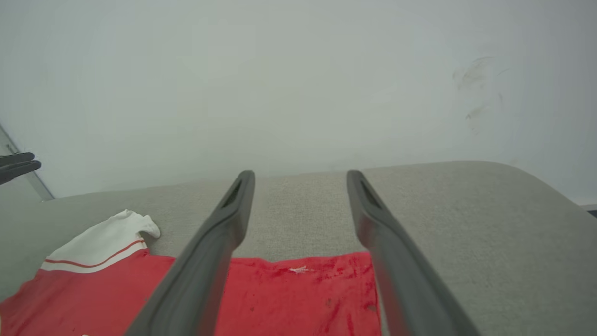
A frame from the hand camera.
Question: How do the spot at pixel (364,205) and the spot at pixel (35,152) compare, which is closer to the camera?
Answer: The spot at pixel (364,205).

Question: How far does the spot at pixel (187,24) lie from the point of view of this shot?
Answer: Approximately 515 mm.

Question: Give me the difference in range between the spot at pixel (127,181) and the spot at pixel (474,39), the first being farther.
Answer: Approximately 300 mm.

